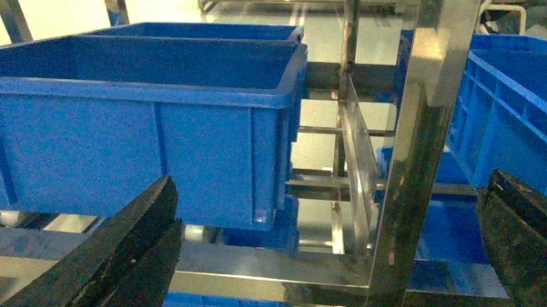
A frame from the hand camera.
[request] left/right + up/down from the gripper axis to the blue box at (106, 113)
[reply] Left 211 millimeters, down 137 millimeters
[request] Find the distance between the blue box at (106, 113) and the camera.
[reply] 393 millimeters
